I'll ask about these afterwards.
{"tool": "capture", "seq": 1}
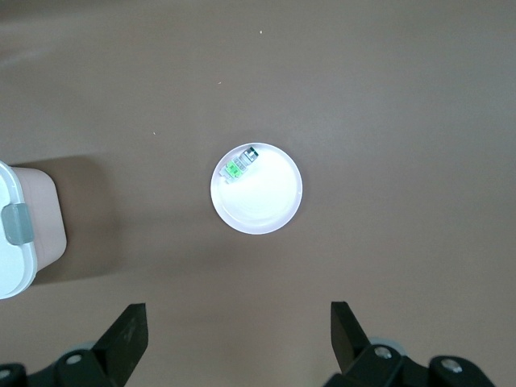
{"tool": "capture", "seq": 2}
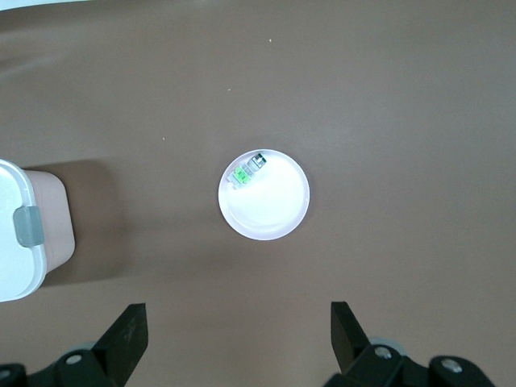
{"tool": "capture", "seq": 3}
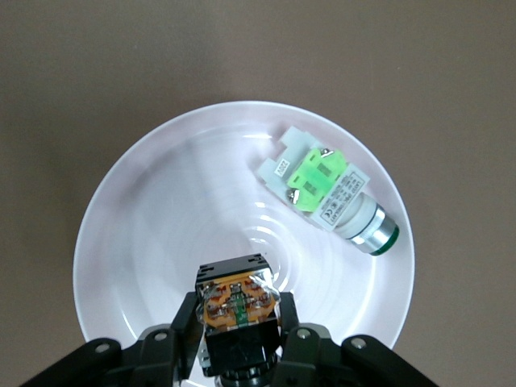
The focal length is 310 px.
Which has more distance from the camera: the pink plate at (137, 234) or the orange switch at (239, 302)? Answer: the pink plate
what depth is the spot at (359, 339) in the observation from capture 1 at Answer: 11.4 cm
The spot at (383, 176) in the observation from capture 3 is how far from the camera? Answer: 17.3 cm
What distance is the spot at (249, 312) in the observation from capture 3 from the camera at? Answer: 13.2 cm
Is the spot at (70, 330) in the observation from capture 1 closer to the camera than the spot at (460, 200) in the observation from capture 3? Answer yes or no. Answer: no
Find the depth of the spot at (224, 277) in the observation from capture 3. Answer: 13.4 cm
